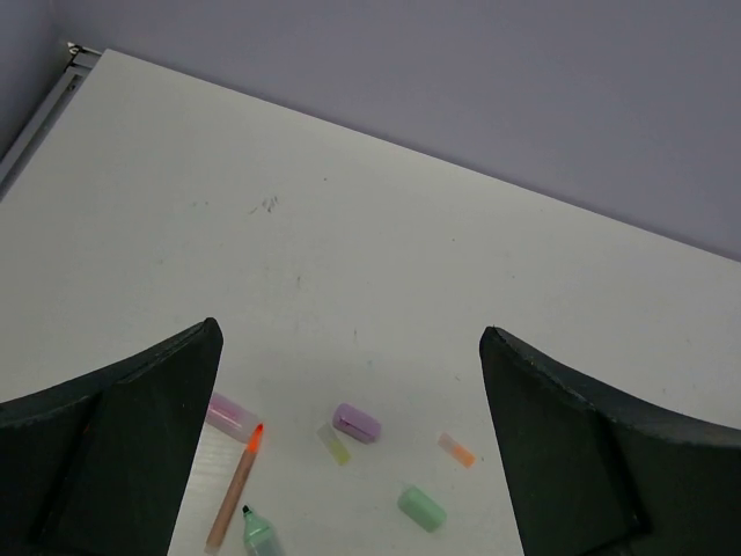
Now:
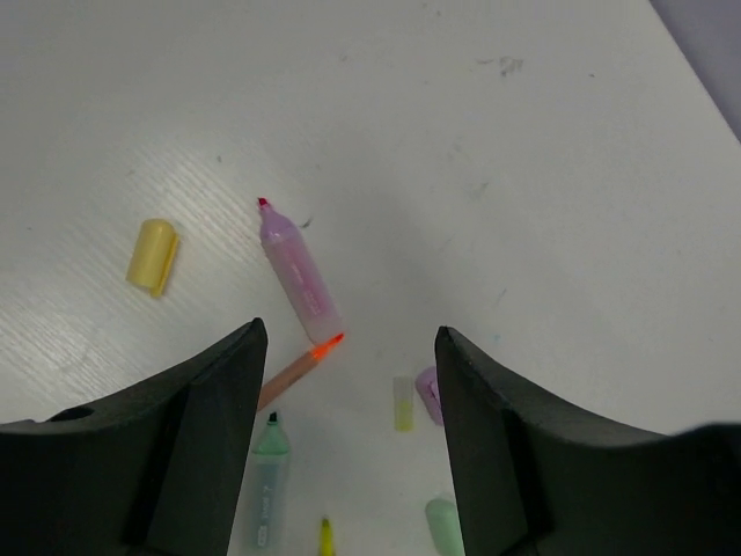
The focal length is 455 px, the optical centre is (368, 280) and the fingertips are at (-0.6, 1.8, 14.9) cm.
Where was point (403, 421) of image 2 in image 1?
[341, 455]
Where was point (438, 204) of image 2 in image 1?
[276, 307]
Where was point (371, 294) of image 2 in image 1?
[266, 387]
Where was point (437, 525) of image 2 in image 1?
[412, 509]
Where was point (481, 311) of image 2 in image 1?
[347, 353]
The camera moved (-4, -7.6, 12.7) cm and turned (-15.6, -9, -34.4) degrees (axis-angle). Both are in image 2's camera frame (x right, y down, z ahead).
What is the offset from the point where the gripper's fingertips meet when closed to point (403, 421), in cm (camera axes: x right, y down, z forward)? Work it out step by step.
Match in image 1: (341, 455)
Lens distortion: small
Without the rotation = (341, 455) rotated by (15.6, 9, 34.4) degrees = (355, 307)
Parallax in y = 307 - 421 = -114 px
Pixels from centre = 307 - 280 = 27 px
Depth = (focal length * move down - pixels from centre * move ahead) / parallax = (455 * (-7.6) - 27 * 12.7) / (-114) = (-3458 - 342.9) / (-114) = -3800.9 / (-114) = 33.3 cm
Right of the camera = (x - centre x) * depth / focal length = (403 - 368) * 33.3 / 455 = 2.6 cm
Down from the camera = (y - centre y) * depth / focal length = (421 - 280) * 33.3 / 455 = 10.3 cm
Offset = (right, down, depth) - fingertips = (2.6, 10.3, 33.3) - (-0.6, 1.8, 14.9) = (3.2, 8.5, 18.4) cm
If I closed now, would that point be between the fingertips? no
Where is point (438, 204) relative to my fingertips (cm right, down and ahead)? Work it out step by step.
Match in image 1: (276, 307)
Lens distortion: small
Without the rotation = (276, 307) rotated by (15.6, 9, 34.4) degrees = (381, 152)
Parallax in x = 381 - 438 = -57 px
Pixels from centre = 381 - 368 = 13 px
Depth = (focal length * move right - pixels from centre * move ahead) / parallax = (455 * (-4) - 13 * 12.7) / (-57) = (-1820 - 165.1) / (-57) = -1985.1 / (-57) = 34.8 cm
Right of the camera = (x - centre x) * depth / focal length = (438 - 368) * 34.8 / 455 = 5.4 cm
Down from the camera = (y - centre y) * depth / focal length = (204 - 280) * 34.8 / 455 = -5.8 cm
Offset = (right, down, depth) - fingertips = (5.4, -5.8, 34.8) - (-0.6, 1.8, 14.9) = (6.0, -7.6, 19.9) cm
If I closed now, would that point be between the fingertips? no
